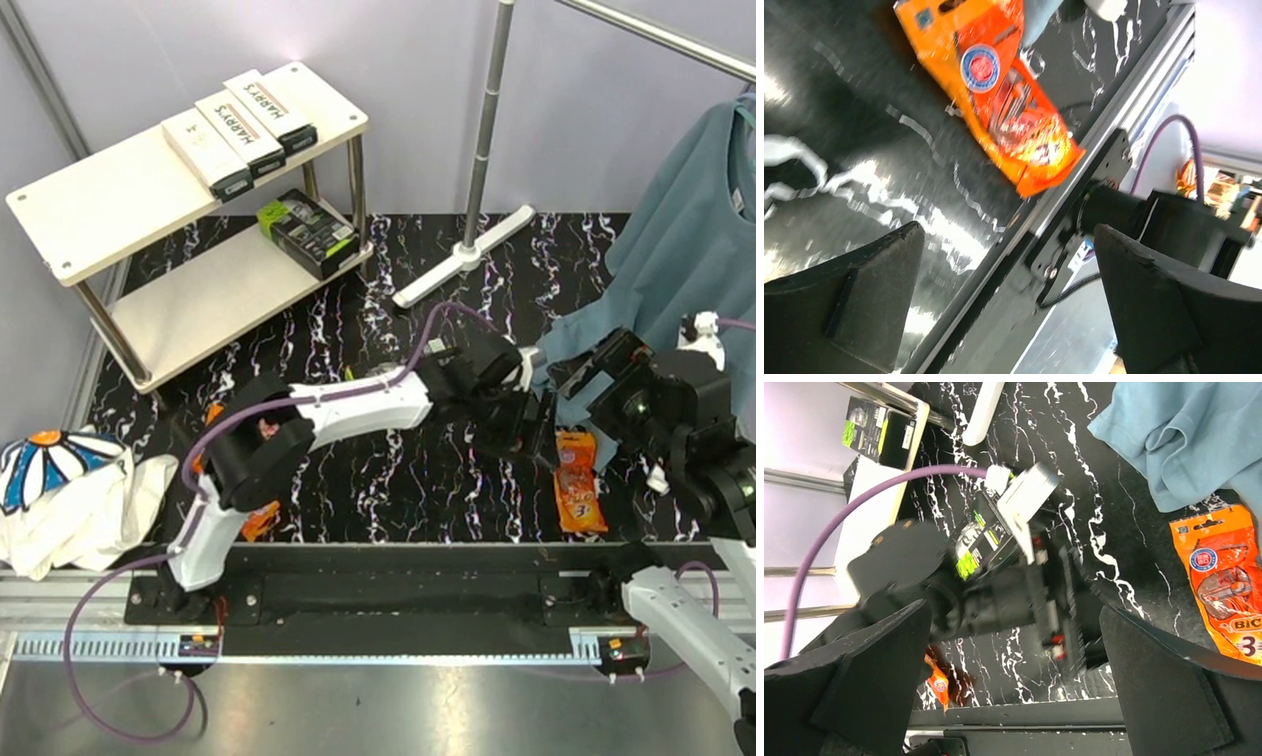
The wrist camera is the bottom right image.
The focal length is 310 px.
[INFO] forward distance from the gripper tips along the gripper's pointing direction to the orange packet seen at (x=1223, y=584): 10.1 centimeters.
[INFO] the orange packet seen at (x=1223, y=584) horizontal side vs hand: Right.
